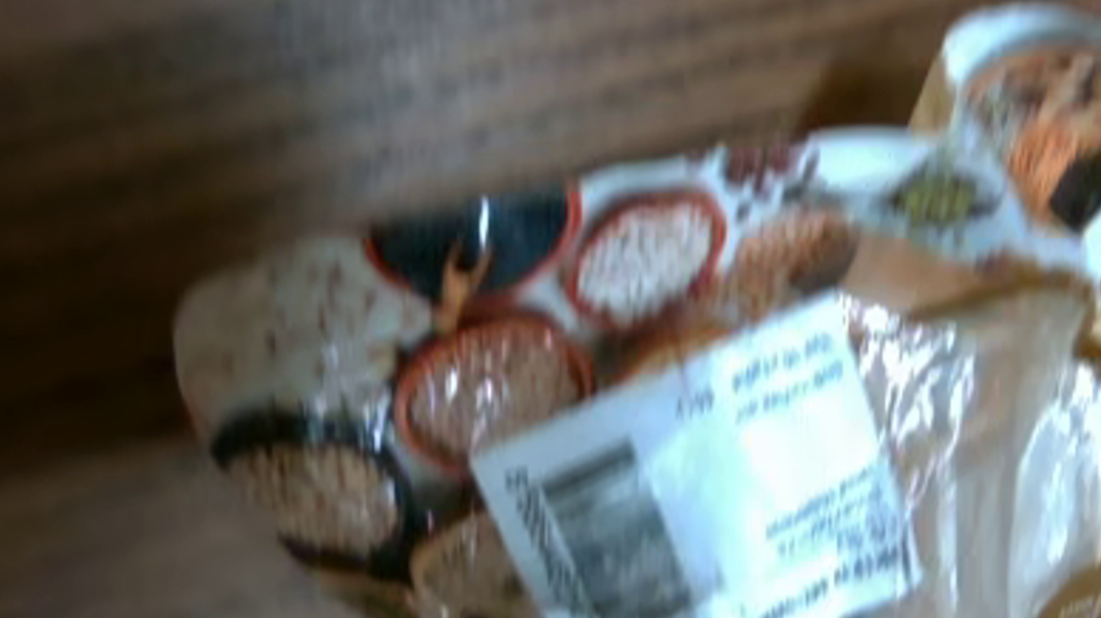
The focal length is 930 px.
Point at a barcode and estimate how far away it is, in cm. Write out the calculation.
Pixel: (597, 494)
Endpoints: (572, 560), (661, 523)
Apparent size = √((661 - 572)² + (560 - 523)²) = 96 px
True size ≈ 1.1 cm
Distance = focal length · true size / apparent size = 930 · 1.1 / 96 = 10.7 cm
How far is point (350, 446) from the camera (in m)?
0.10
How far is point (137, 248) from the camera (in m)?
0.11
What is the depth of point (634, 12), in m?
0.12
